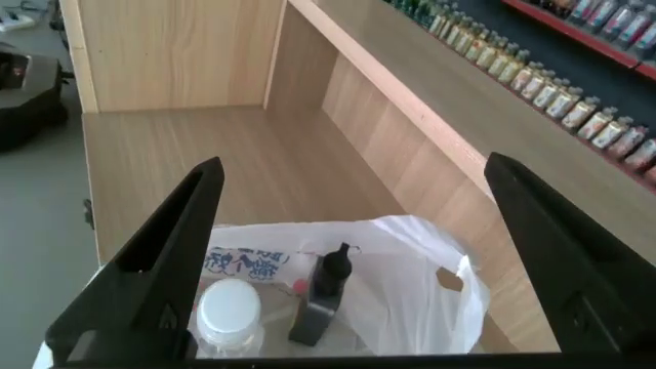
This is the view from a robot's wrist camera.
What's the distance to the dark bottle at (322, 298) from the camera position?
337 millimeters.
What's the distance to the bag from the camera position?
345 millimeters.
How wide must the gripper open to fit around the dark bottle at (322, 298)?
34 millimeters.
